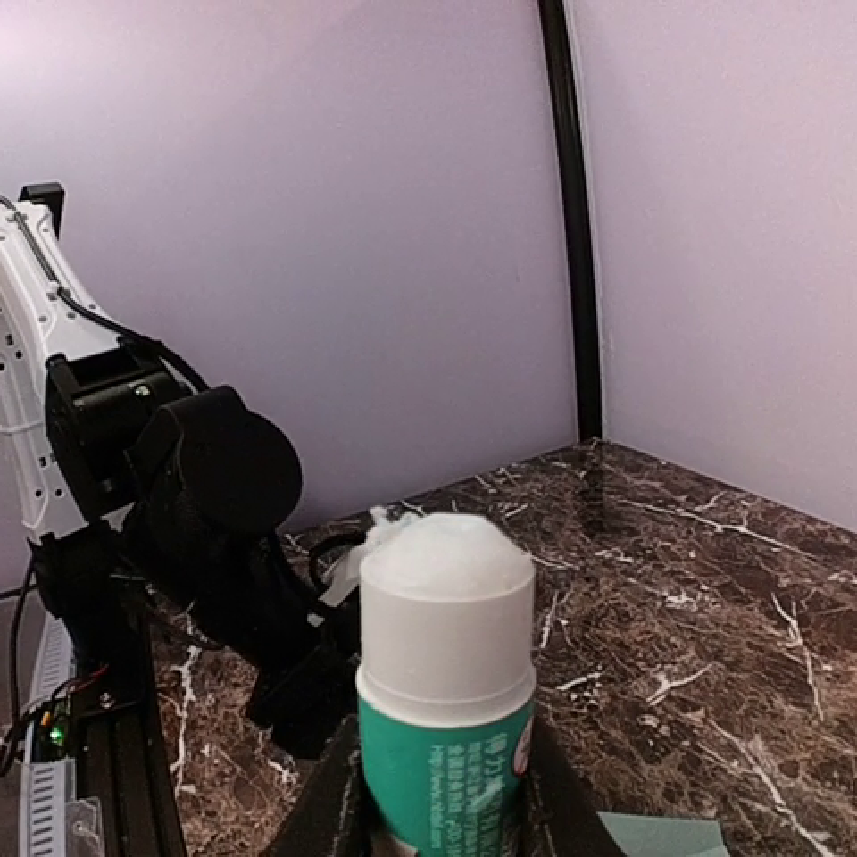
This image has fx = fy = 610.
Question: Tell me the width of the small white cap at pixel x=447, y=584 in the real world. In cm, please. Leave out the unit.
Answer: 2.0

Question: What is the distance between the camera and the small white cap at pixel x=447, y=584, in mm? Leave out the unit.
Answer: 66

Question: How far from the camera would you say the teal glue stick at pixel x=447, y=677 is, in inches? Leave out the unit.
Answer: 2.6

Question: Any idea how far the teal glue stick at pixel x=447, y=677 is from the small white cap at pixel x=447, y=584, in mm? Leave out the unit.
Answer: 11

